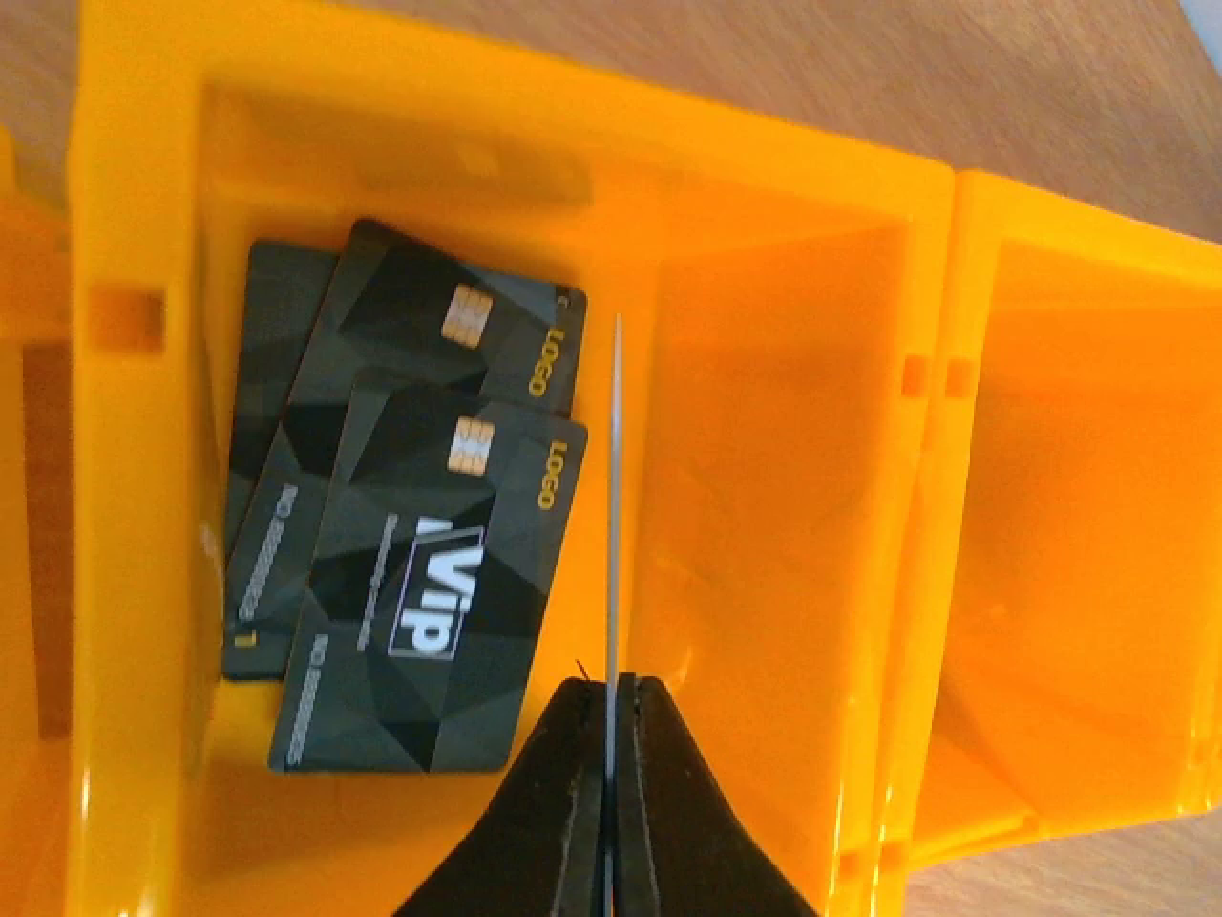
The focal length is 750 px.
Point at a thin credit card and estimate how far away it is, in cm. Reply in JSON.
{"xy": [451, 491], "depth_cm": 16.1}
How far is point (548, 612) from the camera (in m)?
0.183
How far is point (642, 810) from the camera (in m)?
0.066
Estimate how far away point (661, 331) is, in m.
0.181
